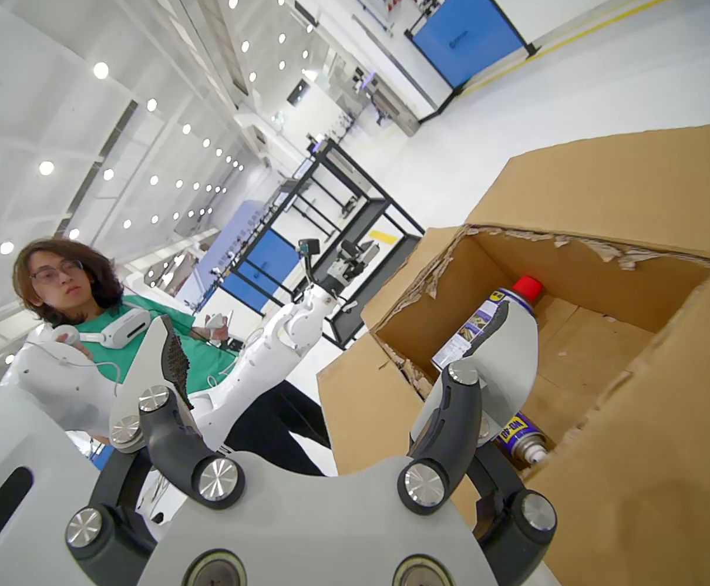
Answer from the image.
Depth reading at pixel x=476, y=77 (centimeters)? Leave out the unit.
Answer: 395.4
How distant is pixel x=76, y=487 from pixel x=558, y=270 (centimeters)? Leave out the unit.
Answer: 60.2
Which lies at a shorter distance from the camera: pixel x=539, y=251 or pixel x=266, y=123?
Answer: pixel x=539, y=251
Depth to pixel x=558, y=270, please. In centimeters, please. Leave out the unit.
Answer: 36.7
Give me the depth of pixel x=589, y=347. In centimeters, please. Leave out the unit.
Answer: 37.0
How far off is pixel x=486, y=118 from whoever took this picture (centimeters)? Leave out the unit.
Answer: 285.5
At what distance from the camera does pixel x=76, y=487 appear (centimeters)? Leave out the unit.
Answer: 25.3
